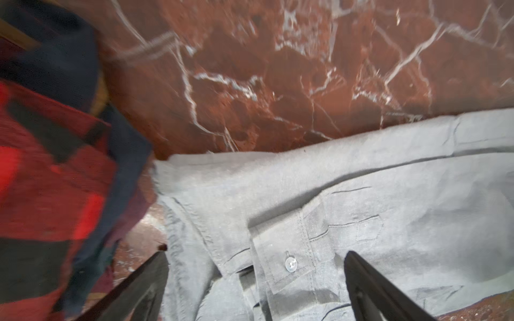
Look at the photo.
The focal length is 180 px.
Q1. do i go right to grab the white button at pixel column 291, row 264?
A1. Yes.

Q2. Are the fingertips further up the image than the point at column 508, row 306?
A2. Yes.

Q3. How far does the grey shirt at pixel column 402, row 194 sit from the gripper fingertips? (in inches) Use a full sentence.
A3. The gap from the gripper tips to the grey shirt at pixel column 402, row 194 is around 7.6in.

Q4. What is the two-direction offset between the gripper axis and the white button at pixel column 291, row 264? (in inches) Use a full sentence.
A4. The alignment correction needed for the white button at pixel column 291, row 264 in gripper coordinates is 1.4in to the right and 3.0in down.

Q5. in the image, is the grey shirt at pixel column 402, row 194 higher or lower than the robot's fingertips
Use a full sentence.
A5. In the image, the grey shirt at pixel column 402, row 194 appears higher than the robot's fingertips.

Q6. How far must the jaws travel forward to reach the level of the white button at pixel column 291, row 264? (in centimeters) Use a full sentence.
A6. Counting only the direction the gripper points, the white button at pixel column 291, row 264 is ahead of the jaw tips by 5.2cm.

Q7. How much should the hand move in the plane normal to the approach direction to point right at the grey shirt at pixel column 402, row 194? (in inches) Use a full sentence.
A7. Aligning the claw with the grey shirt at pixel column 402, row 194 in the tool frame takes 6.4in to the right and 1.3in down.

